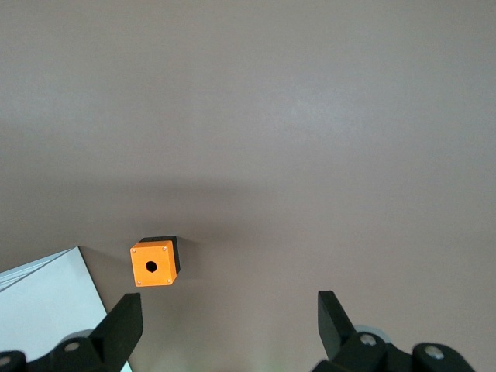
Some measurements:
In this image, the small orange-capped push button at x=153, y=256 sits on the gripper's left.
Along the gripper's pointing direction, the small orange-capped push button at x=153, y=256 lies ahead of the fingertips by three hundred eighty-two millimetres.
